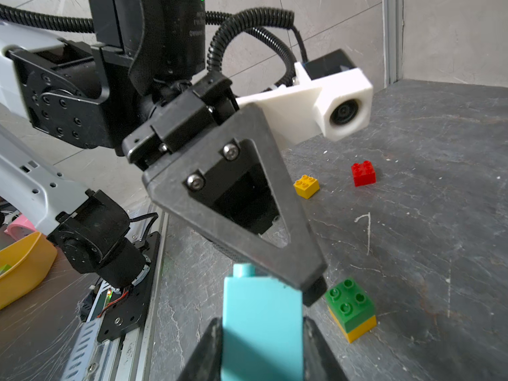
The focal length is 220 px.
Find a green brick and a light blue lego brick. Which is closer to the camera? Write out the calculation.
Green brick: pixel (350, 304), depth ≈ 19.8 cm
Light blue lego brick: pixel (263, 304), depth ≈ 8.4 cm
Compare the depths: 8.4 < 19.8
Answer: light blue lego brick
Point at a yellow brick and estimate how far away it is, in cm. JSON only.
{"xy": [305, 185], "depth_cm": 38.4}
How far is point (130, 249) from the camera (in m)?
0.365
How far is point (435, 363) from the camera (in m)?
0.181
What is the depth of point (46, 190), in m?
0.277
